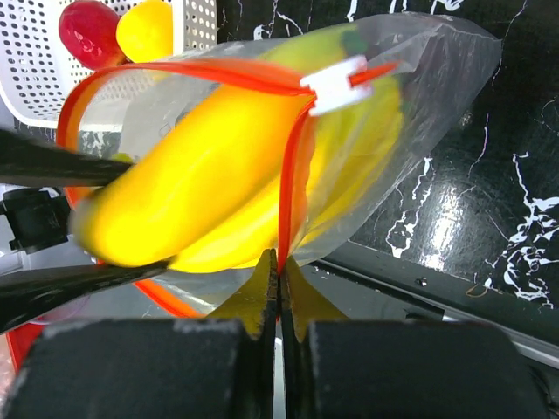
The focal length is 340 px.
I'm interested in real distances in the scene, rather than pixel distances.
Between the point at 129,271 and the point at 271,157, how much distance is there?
0.237 feet

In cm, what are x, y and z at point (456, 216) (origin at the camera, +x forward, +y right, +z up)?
(31.0, 15.8, -0.3)

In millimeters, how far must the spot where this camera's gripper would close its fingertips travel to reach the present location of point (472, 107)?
235

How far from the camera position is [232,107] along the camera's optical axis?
4.12 inches

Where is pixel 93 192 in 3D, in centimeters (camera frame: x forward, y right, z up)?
(13.2, -7.4, 0.8)

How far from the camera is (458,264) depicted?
320 millimetres

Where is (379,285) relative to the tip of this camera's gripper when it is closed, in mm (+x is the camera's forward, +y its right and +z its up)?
(220, 106, -59)

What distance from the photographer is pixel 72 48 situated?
1.304ft

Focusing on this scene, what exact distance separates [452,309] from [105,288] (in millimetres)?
331

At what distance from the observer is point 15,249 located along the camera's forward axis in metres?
0.427

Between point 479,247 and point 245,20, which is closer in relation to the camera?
point 479,247

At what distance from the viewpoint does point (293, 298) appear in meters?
0.092

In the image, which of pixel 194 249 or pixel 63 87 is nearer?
pixel 194 249

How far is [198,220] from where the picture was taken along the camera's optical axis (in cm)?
11.5

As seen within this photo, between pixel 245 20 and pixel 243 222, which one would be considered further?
pixel 245 20

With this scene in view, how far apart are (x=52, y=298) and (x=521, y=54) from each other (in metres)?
0.333

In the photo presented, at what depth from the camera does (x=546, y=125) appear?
0.262 meters

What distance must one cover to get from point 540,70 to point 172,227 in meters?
0.293

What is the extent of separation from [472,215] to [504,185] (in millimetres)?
35

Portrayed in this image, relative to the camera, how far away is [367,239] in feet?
1.172

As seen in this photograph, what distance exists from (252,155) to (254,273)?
39mm

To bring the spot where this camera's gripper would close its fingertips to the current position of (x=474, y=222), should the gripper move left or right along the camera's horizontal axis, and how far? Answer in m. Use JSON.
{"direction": "right", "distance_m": 0.173}

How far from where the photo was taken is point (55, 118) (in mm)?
454

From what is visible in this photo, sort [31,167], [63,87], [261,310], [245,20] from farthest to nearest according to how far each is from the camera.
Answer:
[63,87] > [245,20] > [31,167] > [261,310]

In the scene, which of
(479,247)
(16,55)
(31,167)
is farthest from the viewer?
(16,55)

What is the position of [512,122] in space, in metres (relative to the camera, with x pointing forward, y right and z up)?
(0.272, 0.184, 0.073)

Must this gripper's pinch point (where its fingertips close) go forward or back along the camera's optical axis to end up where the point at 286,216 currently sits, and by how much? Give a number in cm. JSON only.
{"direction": "back", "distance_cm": 3.5}
